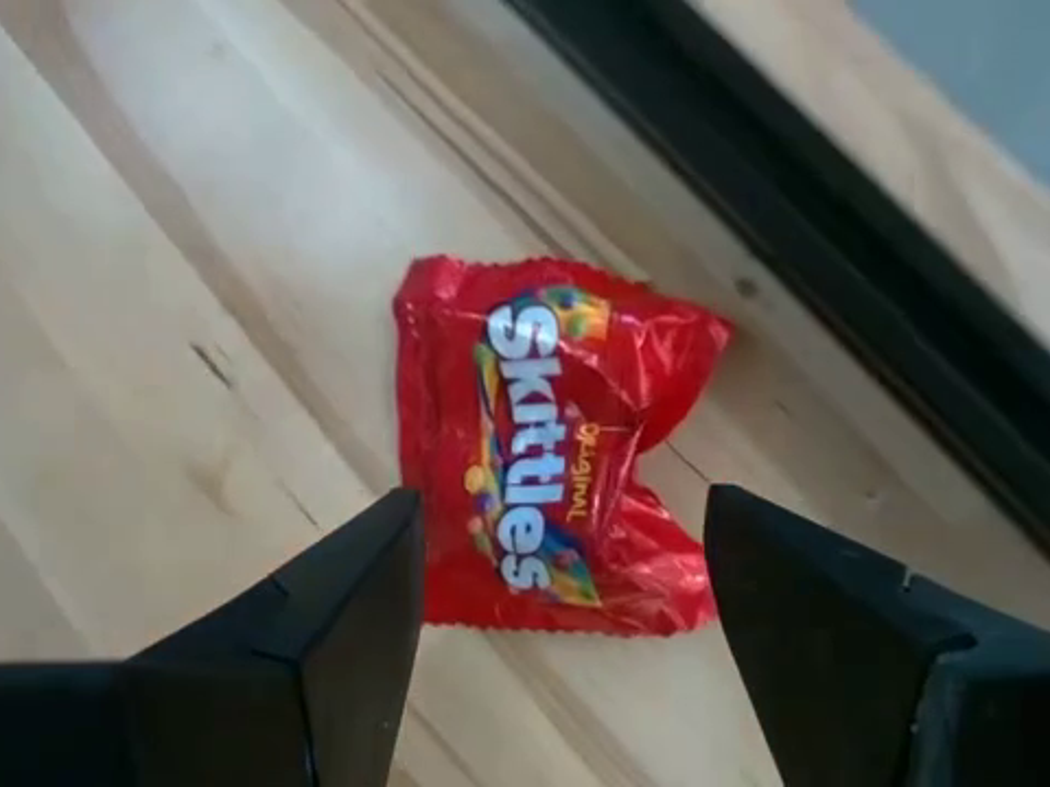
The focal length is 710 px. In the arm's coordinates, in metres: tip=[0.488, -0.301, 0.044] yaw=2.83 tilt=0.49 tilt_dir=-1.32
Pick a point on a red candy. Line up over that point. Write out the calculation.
Red candy: at (554, 361)
Where the gripper would land: (599, 500)
Offset right in the picture ≈ -0.010 m
Offset up in the picture ≈ 0.026 m
Picture right, in the arm's axes = (cos(yaw), sin(yaw)) = (cos(2.83), sin(2.83)) = (-0.952, 0.307)
Picture up, in the arm's axes = (-sin(yaw), cos(yaw)) = (-0.307, -0.952)
Move = offset right × picture right + offset up × picture up = -0.010 × (-0.952, 0.307) + 0.026 × (-0.307, -0.952) = (0.002, -0.028) m
New position = tip + move = (0.488, -0.301) + (0.002, -0.028) = (0.490, -0.329) m
Distance to move = √(0.002² + (-0.028)²) = 0.028 m
Lined up before moving (within 0.02 m)? 0.028 ≥ 0.02, so no
